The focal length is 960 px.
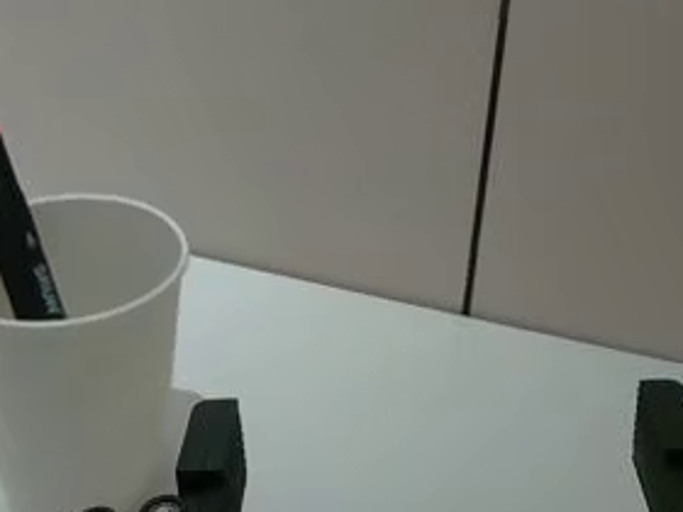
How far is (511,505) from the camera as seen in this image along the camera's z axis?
43.2 centimetres

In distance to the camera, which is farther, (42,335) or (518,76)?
(518,76)

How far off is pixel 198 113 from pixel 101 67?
6.0 cm

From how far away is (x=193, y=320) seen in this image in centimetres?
52.6

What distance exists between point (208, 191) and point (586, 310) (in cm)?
21.7

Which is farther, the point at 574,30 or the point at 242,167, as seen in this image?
the point at 242,167

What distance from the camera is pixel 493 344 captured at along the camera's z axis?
0.510 meters

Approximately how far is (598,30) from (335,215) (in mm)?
176

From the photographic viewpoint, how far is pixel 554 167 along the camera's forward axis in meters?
0.470

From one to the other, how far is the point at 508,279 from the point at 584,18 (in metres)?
0.148

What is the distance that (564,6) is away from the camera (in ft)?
1.406

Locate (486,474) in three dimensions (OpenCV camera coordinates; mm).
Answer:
(66, 98, 444)

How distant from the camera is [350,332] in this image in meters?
0.516

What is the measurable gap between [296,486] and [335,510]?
21 millimetres

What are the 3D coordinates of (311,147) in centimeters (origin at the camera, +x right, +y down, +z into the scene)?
(-1.6, -5.8, 51.1)

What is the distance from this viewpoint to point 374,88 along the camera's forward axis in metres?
0.481

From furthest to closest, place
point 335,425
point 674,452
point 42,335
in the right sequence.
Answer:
point 335,425 → point 42,335 → point 674,452

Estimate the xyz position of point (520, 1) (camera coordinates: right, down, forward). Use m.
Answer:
(0.084, -0.119, 0.434)

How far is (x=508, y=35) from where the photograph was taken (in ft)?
1.456

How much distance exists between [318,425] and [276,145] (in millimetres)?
150

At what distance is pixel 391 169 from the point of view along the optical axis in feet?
1.645

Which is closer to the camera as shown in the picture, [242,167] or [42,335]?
[42,335]

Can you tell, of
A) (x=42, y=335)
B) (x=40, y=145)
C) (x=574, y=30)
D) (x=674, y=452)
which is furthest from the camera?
(x=40, y=145)
